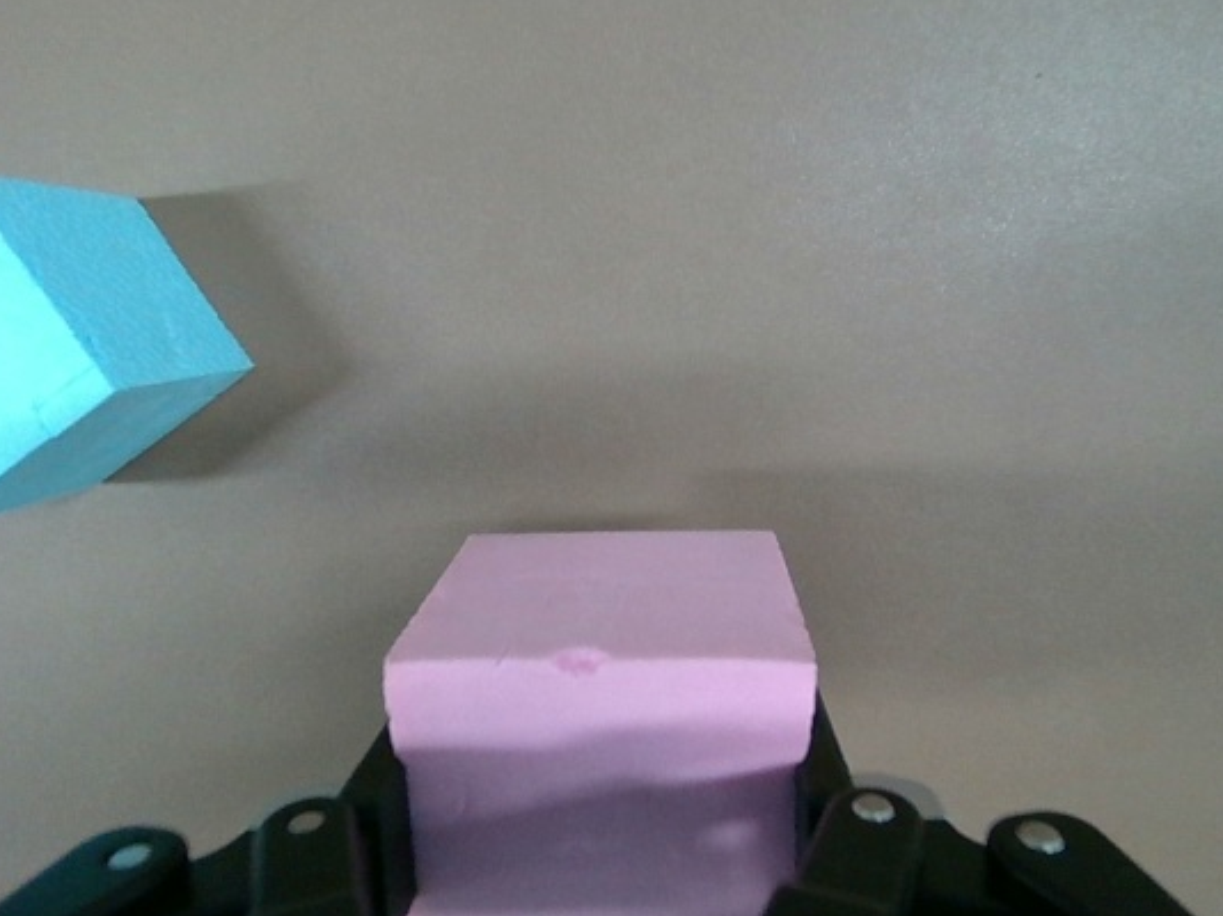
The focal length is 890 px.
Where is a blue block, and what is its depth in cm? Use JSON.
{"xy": [79, 342], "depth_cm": 19.3}
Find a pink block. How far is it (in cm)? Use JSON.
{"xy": [603, 692], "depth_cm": 12.2}
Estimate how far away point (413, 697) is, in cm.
12.4
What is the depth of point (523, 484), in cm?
25.0
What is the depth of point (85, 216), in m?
0.220
